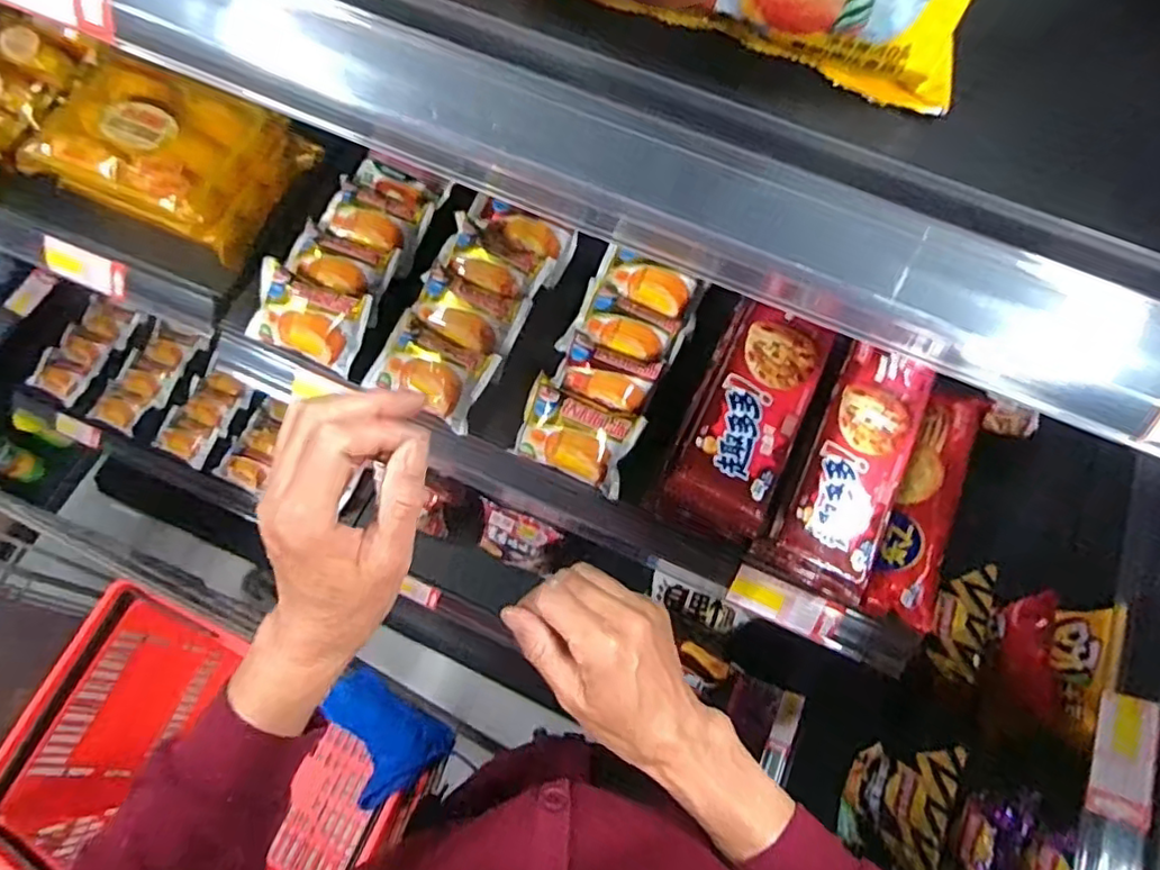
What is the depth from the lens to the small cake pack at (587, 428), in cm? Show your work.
Edge pixels: (525, 404), (630, 450)
Real size parallel to the image plane ~ 10.0 cm
Size in pixels = sqrt((630 - 525)**2 + (450 - 404)**2) = 115 px
Focal length ~ 690 px
Distance from the camera = focal length * real size / size in pixels = 690 * 10.0 / 115 = 60.0 cm
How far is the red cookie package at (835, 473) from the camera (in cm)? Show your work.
Edge pixels: (912, 358), (801, 584)
Real size parallel to the image plane ~ 19.1 cm
Size in pixels = sqrt((912 - 801)**2 + (584 - 358)**2) = 252 px
Distance from the camera = focal length * real size / size in pixels = 690 * 19.1 / 252 = 52.3 cm
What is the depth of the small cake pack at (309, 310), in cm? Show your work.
Edge pixels: (258, 298), (363, 338)
Real size parallel to the image plane ~ 10.4 cm
Size in pixels = sqrt((363 - 258)**2 + (338 - 298)**2) = 112 px
Distance from the camera = focal length * real size / size in pixels = 690 * 10.4 / 112 = 64.1 cm
